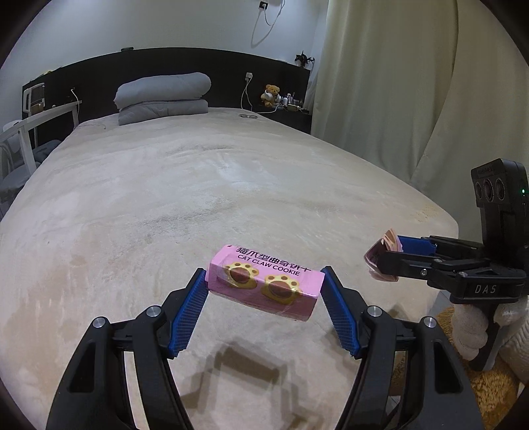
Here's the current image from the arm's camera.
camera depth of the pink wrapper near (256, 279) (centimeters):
9.8
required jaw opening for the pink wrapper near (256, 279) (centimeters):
2.9
